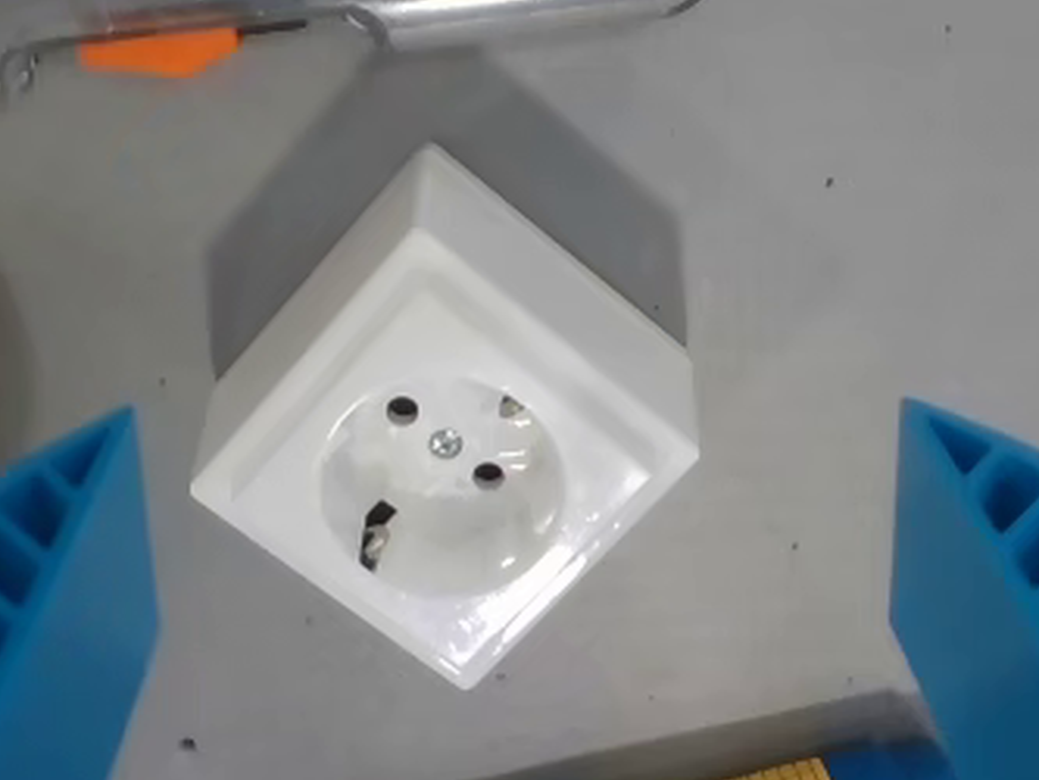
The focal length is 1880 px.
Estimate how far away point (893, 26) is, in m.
0.323
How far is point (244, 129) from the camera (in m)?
0.331
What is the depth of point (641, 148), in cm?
33.2
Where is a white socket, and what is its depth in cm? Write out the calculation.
Position in the image: (453, 419)
Edges: (321, 584), (584, 268)
Apparent size = √((584 − 321)² + (584 − 268)²) = 411 px
Real size ≈ 7.2 cm
Depth = focal length × real size / apparent size = 1880 × 7.2 / 411 = 32.9 cm
